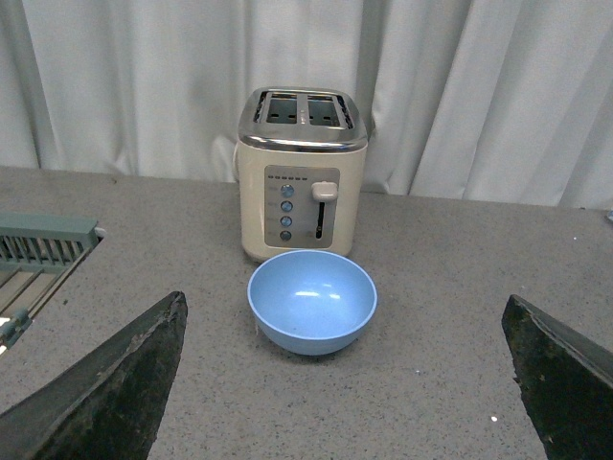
The blue bowl measures 13.0 centimetres across.
From the lens, the blue bowl is about 46.3 centimetres away.
